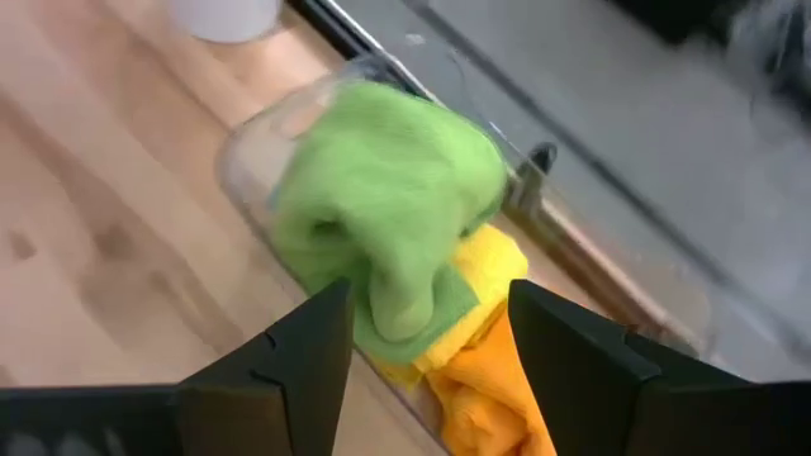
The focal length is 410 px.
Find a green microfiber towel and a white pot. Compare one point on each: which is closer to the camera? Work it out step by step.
Green microfiber towel: at (393, 184), depth ≈ 18.0 cm
White pot: at (223, 20), depth ≈ 33.3 cm
Depths: 18.0 < 33.3
Closer: green microfiber towel
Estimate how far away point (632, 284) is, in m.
0.334
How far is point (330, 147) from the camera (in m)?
0.191
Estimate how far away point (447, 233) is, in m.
0.188
